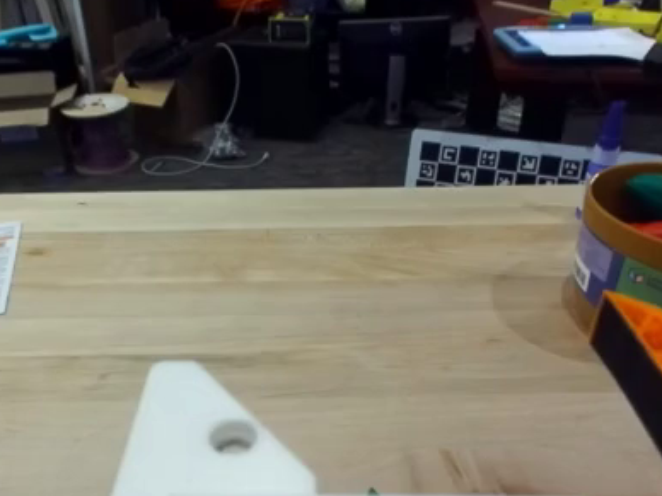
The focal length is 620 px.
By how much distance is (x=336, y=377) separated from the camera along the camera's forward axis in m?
0.422

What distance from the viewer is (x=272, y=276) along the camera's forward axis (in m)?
0.528

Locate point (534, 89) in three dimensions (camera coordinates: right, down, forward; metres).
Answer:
(0.479, -0.372, 1.496)

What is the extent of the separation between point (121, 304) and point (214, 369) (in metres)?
0.115

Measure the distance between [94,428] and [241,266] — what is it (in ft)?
0.657

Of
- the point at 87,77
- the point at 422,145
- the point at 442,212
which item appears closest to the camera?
the point at 442,212

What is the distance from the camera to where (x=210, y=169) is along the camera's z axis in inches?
109.80

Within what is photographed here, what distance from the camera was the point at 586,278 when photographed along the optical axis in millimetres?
451

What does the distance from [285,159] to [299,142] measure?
0.222 meters

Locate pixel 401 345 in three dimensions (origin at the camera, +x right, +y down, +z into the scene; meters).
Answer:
(0.051, 0.071, 0.452)

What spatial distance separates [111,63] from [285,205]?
2.760 meters

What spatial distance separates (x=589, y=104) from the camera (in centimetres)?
156.1

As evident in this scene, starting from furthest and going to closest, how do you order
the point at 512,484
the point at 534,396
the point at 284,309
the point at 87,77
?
the point at 87,77 → the point at 284,309 → the point at 534,396 → the point at 512,484

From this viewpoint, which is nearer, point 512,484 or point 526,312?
point 512,484

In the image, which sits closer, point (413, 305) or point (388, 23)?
point (413, 305)

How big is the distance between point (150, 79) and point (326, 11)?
114.6 cm

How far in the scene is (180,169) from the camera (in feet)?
9.147

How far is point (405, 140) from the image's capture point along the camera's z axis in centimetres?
305.7

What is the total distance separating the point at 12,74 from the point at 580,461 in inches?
119.19

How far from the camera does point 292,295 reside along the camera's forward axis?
503 millimetres

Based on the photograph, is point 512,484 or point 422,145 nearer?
point 512,484

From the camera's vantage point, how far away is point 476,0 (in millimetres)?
2130

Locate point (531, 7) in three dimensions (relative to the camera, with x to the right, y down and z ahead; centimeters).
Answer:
(61.6, -73.9, 196.8)
